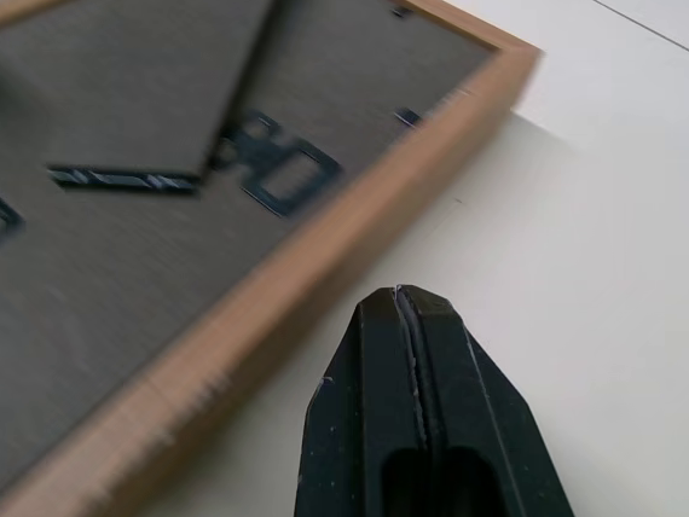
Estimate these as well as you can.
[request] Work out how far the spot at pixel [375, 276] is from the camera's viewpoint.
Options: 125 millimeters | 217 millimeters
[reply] 125 millimeters
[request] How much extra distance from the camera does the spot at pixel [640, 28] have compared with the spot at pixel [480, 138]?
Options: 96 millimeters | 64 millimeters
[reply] 64 millimeters
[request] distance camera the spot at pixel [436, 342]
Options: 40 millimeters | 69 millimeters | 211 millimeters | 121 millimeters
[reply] 69 millimeters
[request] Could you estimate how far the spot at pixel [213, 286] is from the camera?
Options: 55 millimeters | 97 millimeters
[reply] 97 millimeters
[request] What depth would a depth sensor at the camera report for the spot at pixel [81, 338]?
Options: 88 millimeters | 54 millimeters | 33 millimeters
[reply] 88 millimeters
